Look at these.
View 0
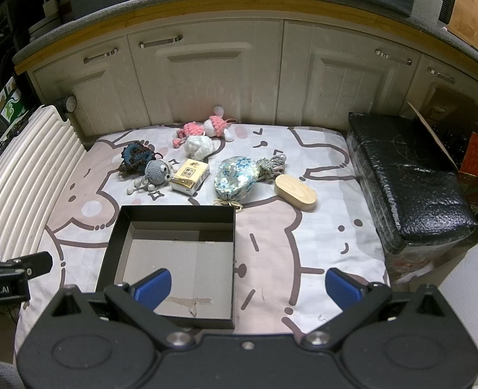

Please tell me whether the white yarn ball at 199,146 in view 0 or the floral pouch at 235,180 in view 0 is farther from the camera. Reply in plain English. Of the pair the white yarn ball at 199,146 in view 0 and the floral pouch at 235,180 in view 0, the one farther out is the white yarn ball.
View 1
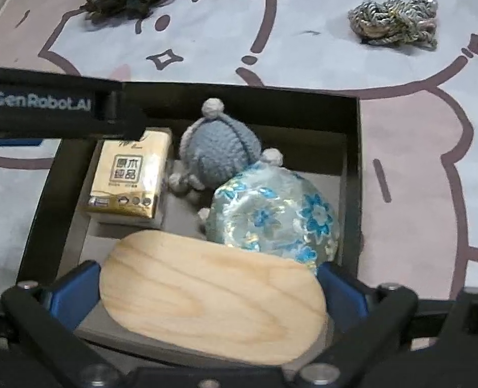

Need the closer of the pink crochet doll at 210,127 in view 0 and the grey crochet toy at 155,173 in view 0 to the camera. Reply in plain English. In the comparison between the pink crochet doll at 210,127 in view 0 and the grey crochet toy at 155,173 in view 0, the closer to the camera is the grey crochet toy.
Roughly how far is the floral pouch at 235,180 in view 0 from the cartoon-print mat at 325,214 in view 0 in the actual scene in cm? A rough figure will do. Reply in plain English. The cartoon-print mat at 325,214 in view 0 lies at a distance from the floral pouch at 235,180 in view 0 of about 18 cm.
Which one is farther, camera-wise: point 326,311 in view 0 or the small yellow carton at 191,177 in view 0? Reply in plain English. Measured from the camera, the farther of point 326,311 in view 0 and the small yellow carton at 191,177 in view 0 is the small yellow carton at 191,177 in view 0.
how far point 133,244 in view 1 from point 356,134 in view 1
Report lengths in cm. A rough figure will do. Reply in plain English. distance from point 133,244 in view 1 to point 356,134 in view 1 is roughly 15 cm
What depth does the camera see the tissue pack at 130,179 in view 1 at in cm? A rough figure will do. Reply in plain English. The distance from the camera to the tissue pack at 130,179 in view 1 comes out to 26 cm.
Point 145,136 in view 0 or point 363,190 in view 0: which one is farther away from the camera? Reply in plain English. Of point 145,136 in view 0 and point 363,190 in view 0, the camera is farther from point 145,136 in view 0.
